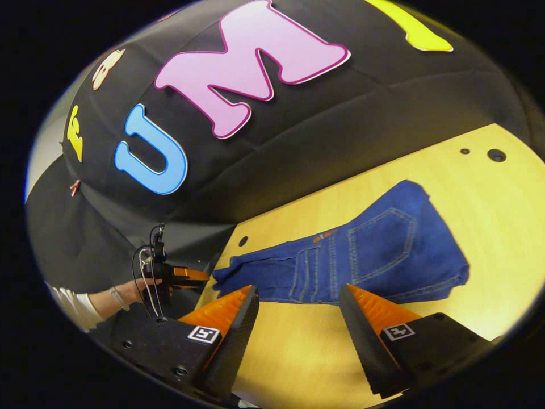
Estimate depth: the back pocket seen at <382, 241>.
Roughly 26.5 cm.
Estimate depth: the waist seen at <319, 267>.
Roughly 34.6 cm.
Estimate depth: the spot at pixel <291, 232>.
Roughly 55.0 cm.
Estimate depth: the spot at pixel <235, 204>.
Roughly 67.6 cm.
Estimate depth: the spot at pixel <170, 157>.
Roughly 47.8 cm.
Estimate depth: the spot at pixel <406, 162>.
Roughly 37.3 cm.
